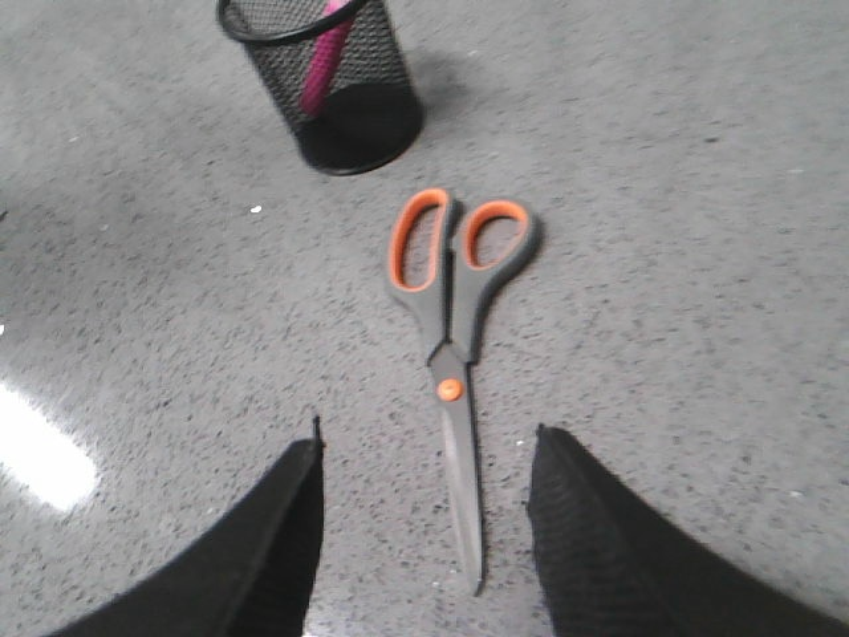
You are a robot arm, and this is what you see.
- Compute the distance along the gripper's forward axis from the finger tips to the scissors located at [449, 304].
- 190 millimeters
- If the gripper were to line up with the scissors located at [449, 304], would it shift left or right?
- right
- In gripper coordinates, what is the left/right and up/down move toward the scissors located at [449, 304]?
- right by 11 millimeters, down by 37 millimeters
